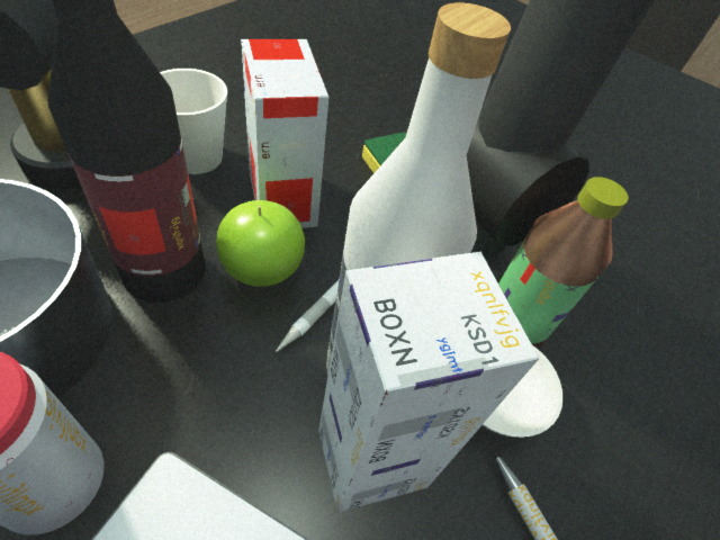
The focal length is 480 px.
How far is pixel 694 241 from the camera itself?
1.940ft

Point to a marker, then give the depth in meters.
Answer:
[311, 316], 0.439 meters

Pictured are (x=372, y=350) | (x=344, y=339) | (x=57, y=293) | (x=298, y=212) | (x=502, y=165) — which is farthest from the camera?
(x=298, y=212)

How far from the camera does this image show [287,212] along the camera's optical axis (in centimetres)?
44.2

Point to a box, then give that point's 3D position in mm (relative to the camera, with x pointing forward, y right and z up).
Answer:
(285, 124), at (413, -64, 124)

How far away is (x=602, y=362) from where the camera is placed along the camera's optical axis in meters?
0.46

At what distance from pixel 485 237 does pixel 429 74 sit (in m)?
0.27

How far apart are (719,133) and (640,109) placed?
0.12 meters

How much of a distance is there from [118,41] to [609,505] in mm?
474

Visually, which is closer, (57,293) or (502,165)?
(57,293)

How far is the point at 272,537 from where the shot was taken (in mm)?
327

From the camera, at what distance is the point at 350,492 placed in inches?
12.25

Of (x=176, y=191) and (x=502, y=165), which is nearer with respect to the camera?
(x=176, y=191)

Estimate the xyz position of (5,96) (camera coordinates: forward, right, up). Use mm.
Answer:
(595, -437, 214)

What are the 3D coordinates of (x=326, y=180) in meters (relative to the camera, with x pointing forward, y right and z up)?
(0.575, -0.039, 0.106)

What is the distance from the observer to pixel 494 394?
232 mm

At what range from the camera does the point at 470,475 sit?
0.38m

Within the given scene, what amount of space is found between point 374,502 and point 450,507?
59 mm

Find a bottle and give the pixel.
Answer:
(563, 258)

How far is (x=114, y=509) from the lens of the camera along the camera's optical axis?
0.34m
